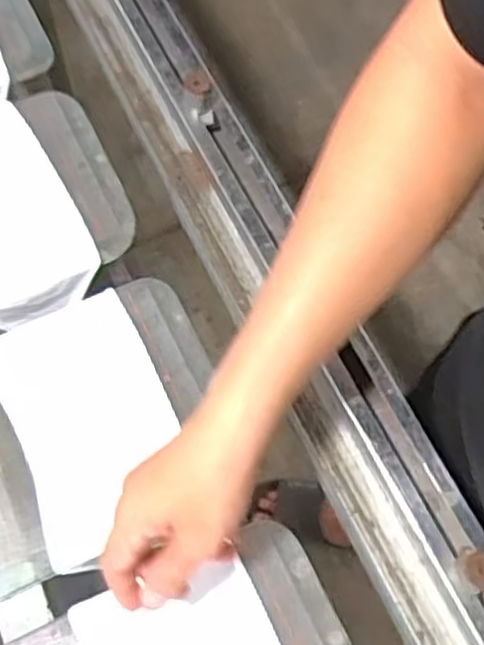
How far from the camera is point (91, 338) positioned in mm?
614

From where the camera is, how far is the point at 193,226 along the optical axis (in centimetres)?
67.7

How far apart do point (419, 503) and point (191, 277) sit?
1071 mm

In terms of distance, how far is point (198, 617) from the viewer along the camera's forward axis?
0.53m

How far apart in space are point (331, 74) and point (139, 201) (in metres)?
0.57

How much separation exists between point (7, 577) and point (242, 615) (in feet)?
0.58

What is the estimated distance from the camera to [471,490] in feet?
1.81

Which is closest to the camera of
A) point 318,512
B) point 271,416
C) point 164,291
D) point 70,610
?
point 271,416

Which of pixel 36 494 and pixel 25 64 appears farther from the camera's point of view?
pixel 25 64

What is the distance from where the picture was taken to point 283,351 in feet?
1.38

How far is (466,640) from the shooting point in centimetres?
51.8

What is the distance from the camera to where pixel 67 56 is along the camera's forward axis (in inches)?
62.75

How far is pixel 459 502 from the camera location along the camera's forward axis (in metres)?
0.54

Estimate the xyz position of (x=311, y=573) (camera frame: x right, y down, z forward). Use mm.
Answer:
(52, 190, 547)

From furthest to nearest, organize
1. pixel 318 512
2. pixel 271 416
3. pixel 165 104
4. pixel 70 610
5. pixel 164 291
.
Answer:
pixel 318 512
pixel 165 104
pixel 164 291
pixel 70 610
pixel 271 416

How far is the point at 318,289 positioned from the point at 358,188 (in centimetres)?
5.8

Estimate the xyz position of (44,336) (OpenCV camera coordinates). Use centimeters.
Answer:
(-16.8, 1.2, 61.2)

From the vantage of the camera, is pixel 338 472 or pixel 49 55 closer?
pixel 338 472

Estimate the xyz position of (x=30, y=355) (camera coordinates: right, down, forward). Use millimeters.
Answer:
(-177, 27, 602)

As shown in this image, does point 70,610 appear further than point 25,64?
No

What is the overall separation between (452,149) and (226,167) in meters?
0.31

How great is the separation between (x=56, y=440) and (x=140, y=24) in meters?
0.43

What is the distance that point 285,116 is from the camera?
1770mm
